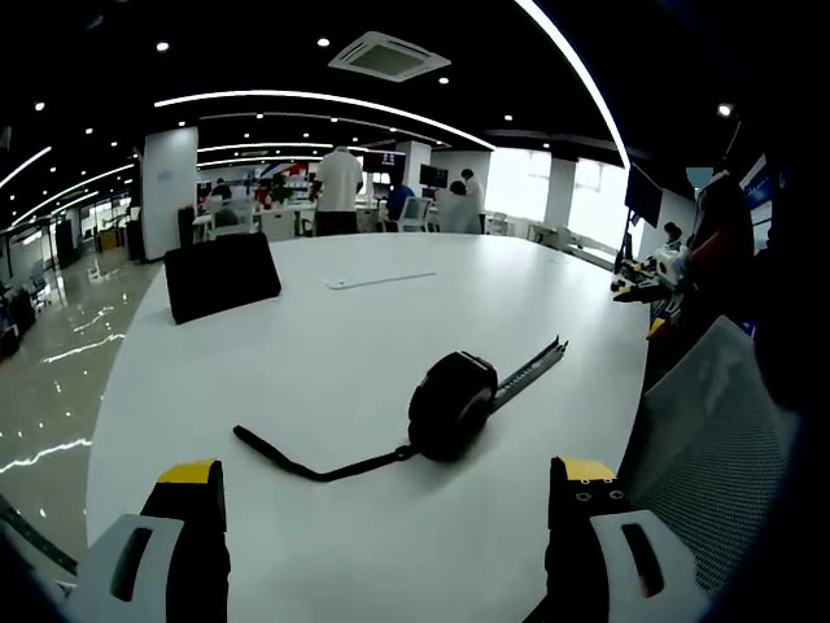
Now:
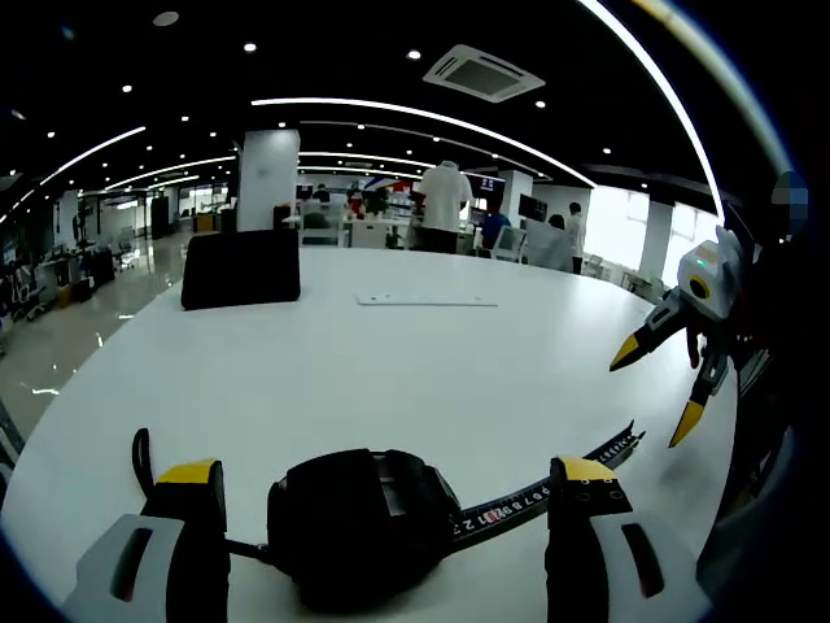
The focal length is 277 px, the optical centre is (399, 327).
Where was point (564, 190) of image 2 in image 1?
[463, 154]
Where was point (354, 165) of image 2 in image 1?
[250, 155]
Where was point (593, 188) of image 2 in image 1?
[493, 151]
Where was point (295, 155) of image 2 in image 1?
[194, 153]
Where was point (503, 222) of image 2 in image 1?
[407, 193]
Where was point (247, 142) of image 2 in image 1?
[147, 146]
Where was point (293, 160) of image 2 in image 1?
[193, 158]
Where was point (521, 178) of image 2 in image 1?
[420, 148]
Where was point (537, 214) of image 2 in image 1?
[438, 181]
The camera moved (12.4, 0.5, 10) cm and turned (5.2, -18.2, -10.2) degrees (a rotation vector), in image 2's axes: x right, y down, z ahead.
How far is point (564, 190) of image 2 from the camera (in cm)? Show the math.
Match in image 1: (463, 154)
Lens distortion: too large to triangulate
Depth by eye ≈ 549.2 cm
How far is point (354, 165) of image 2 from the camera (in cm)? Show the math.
Match in image 1: (250, 155)
Lens distortion: too large to triangulate
Depth by eye ≈ 545.2 cm
